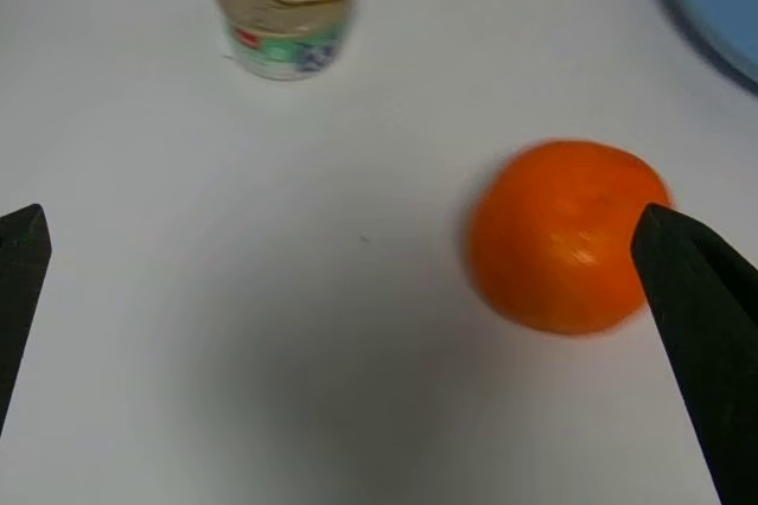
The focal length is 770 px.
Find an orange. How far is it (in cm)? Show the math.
Location: (562, 234)
Endpoints: (535, 330), (591, 141)
Apparent span = sqrt((591 - 535)^2 + (330 - 141)^2) = 197 px
Real span: about 7.3 cm
Distance from the camera = focal length * real span / apparent span = 770 * 7.3 / 197 = 28.5 cm
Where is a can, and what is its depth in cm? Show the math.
Location: (285, 2)
Endpoints: (217, 5), (352, 5)
Apparent span = 352 - 217 = 135 px
Real span: about 6.2 cm
Distance from the camera = focal length * real span / apparent span = 770 * 6.2 / 135 = 35.4 cm
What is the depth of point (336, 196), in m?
0.35
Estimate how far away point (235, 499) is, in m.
0.30
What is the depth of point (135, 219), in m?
0.35
